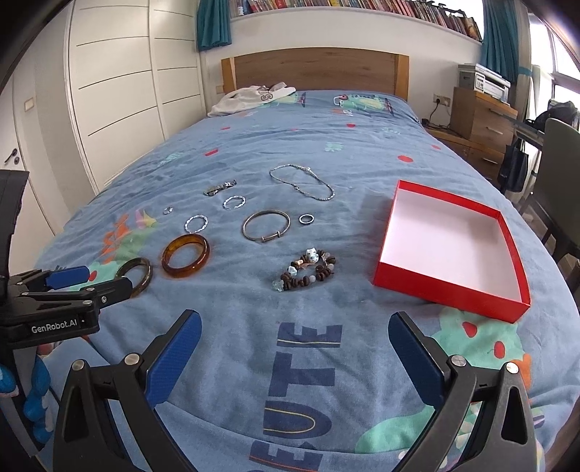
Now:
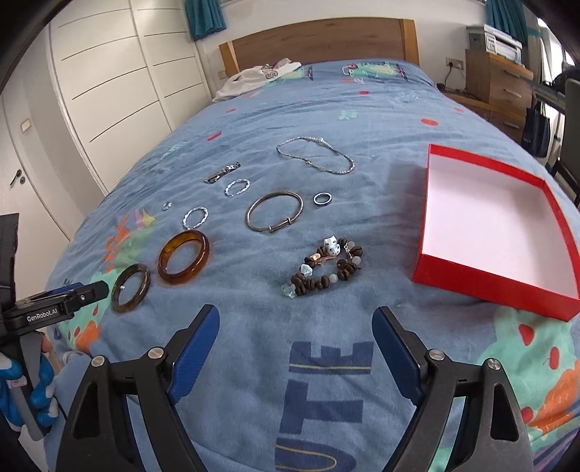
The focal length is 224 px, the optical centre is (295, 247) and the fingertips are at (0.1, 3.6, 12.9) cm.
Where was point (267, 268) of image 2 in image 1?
[260, 269]
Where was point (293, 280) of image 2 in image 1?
[282, 277]
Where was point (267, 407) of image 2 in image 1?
[258, 375]
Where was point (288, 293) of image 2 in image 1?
[277, 288]
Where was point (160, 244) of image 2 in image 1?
[163, 243]
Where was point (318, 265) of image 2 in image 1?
[301, 269]
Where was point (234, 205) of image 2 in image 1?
[231, 217]
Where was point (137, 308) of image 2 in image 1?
[140, 295]
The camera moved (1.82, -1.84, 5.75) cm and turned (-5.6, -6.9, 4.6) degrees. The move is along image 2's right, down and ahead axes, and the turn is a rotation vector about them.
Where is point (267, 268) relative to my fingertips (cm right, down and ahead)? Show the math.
Match in image 1: (260, 269)
Lens distortion: small
With the camera's turn undone = (260, 269) rotated by (5.6, 6.9, -4.6) degrees = (288, 249)
Disparity in x = 288 - 267 = 21 px
Pixels from centre = 288 - 295 = -7 px
Depth = (focal length * move right - pixels from centre * move ahead) / disparity = (224 * 1.82 - (-7) * 5.75) / 21 = (407.68 - (-40.25)) / 21 = 447.93 / 21 = 21.3 cm
Right of the camera = (x - centre x) * depth / focal length = (267 - 295) * 21.3 / 224 = -2.7 cm
Down from the camera = (y - centre y) * depth / focal length = (268 - 247) * 21.3 / 224 = 2.0 cm
Offset = (right, down, depth) - fingertips = (-2.7, 2.0, 21.3) - (0.1, 3.6, 12.9) = (-2.8, -1.6, 8.4) cm
If I closed now, would that point be between the fingertips? no
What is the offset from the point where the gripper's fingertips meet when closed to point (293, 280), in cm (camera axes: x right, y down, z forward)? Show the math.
Match in image 1: (282, 277)
Lens distortion: small
With the camera's turn undone = (282, 277) rotated by (5.6, 6.9, -4.6) degrees = (311, 255)
Disparity in y = 255 - 280 = -25 px
Pixels from centre = 255 - 247 = 8 px
Depth = (focal length * move down - pixels from centre * move ahead) / disparity = (224 * (-1.84) - 8 * 5.75) / (-25) = (-412.16 - 46) / (-25) = -458.16 / (-25) = 18.3 cm
Right of the camera = (x - centre x) * depth / focal length = (293 - 295) * 18.3 / 224 = -0.2 cm
Down from the camera = (y - centre y) * depth / focal length = (280 - 247) * 18.3 / 224 = 2.7 cm
Offset = (right, down, depth) - fingertips = (-0.2, 2.7, 18.3) - (0.1, 3.6, 12.9) = (-0.3, -0.9, 5.4) cm
If I closed now, would that point be between the fingertips? no
